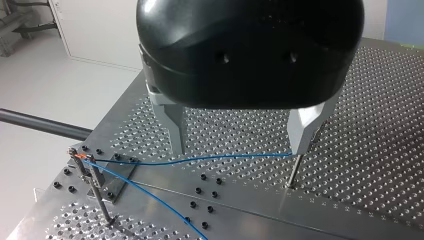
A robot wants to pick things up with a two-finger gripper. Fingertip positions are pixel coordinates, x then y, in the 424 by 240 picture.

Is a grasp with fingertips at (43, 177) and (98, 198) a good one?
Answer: No

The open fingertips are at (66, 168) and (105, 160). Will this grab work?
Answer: Yes

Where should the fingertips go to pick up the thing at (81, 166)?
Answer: [[76, 184], [100, 158]]

